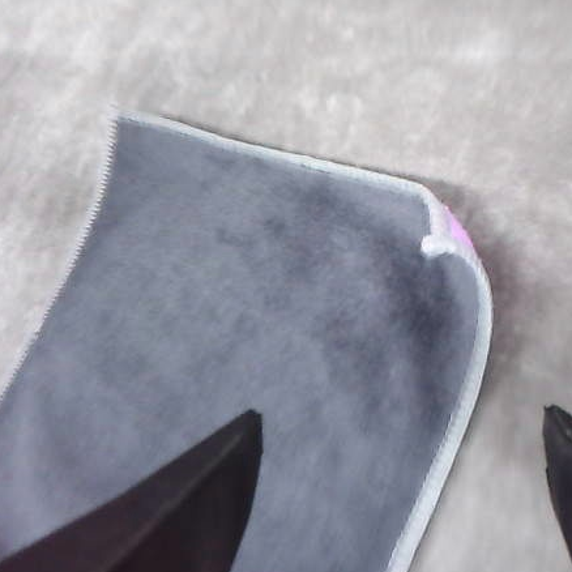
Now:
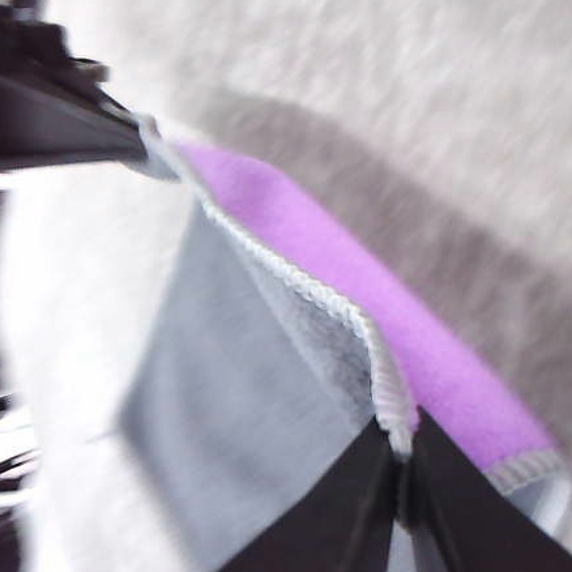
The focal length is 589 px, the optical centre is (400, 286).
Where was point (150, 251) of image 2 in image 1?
[0, 317]
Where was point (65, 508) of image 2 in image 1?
out of view
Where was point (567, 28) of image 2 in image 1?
[441, 146]
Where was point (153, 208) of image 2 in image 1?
[7, 276]
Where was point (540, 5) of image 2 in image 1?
[421, 132]
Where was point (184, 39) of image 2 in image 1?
[66, 127]
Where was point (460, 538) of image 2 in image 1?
on the gripper
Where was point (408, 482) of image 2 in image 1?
on the gripper
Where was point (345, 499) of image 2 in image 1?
on the gripper
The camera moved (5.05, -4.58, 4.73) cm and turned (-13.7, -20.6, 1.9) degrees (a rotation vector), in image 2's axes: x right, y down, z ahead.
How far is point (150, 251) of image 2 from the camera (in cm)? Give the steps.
Same point in image 1: (0, 317)
Lens distortion: small
With the camera's turn undone = (0, 317) rotated by (13.7, 20.6, -1.9) degrees = (254, 188)
Parallax in x = 254 - 150 = 104 px
Pixels from centre = 254 - 400 = -146 px
Depth = (focal length · move right - pixels from centre · move ahead) / parallax = (589 · 5.05 - (-146) · 4.73) / 104 = (2974.45 - (-690.58)) / 104 = 3665.03 / 104 = 35.2 cm
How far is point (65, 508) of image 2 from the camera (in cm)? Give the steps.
Same point in image 1: out of view, so can't triangulate
Depth ≈ 42.9 cm
